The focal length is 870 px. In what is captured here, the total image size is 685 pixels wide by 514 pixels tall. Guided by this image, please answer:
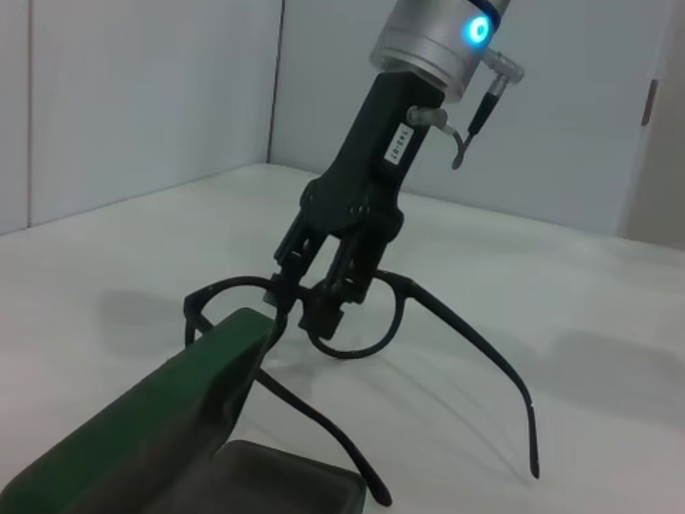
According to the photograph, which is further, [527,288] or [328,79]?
[328,79]

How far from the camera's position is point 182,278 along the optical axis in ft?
2.000

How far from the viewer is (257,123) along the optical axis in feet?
3.152

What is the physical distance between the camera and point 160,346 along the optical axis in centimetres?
49.8

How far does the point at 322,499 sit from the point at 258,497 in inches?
1.04

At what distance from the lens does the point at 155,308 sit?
1.803 ft

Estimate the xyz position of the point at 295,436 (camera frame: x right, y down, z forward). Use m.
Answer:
(-0.023, 0.088, 0.422)

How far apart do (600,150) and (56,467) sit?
2.412 feet

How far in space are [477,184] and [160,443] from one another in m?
0.688

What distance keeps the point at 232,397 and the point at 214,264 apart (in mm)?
315

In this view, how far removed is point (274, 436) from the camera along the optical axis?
0.419 meters

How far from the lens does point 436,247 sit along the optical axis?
2.511ft

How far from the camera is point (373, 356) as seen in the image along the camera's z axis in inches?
20.69

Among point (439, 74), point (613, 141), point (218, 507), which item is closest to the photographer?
point (218, 507)

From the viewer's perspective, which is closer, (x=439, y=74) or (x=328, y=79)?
(x=439, y=74)

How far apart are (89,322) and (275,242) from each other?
0.225 metres

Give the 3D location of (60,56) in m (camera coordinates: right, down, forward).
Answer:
(-0.210, -0.150, 0.642)

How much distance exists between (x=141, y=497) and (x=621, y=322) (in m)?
0.445

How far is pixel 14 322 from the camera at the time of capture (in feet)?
1.648

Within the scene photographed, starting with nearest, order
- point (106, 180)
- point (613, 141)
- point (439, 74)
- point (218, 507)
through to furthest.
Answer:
point (218, 507), point (439, 74), point (106, 180), point (613, 141)

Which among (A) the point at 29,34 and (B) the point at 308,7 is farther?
(B) the point at 308,7

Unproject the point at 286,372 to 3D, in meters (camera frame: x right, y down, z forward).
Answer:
(-0.031, 0.065, 0.488)

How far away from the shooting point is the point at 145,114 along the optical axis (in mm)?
760
